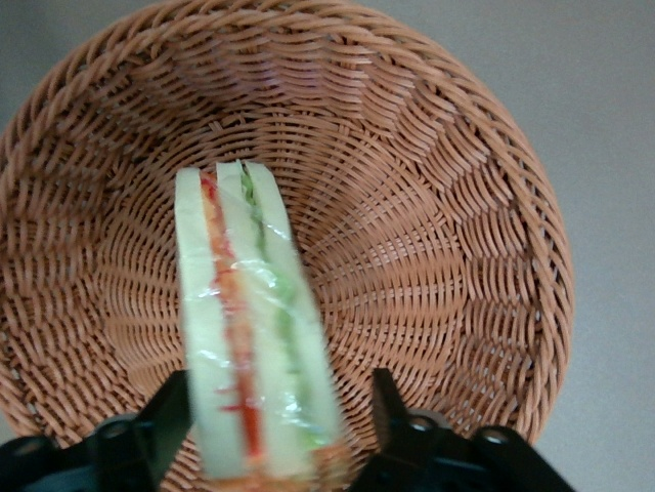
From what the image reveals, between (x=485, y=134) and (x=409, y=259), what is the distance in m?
0.08

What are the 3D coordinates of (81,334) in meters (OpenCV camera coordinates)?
(-0.149, 0.050, 0.236)

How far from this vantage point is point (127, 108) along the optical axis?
0.649 ft

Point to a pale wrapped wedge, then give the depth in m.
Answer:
(250, 338), 0.153 m

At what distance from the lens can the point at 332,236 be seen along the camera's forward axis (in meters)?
0.22

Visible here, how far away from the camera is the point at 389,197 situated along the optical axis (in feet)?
0.70

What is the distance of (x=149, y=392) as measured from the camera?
0.24 metres

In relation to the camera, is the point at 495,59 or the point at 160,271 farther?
the point at 160,271

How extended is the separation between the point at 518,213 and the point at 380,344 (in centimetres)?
10.3

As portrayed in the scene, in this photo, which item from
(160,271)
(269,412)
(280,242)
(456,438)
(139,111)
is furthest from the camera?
(160,271)

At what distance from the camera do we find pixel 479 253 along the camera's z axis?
0.20m

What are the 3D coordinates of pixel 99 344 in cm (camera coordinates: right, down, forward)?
(-14.4, 5.8, 24.6)

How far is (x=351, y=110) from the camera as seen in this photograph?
203 mm

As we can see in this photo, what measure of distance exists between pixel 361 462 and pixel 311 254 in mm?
132

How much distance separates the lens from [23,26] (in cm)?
23.2

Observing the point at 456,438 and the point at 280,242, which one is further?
the point at 280,242

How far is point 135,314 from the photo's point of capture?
0.774 feet

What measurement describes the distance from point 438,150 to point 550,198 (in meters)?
0.06
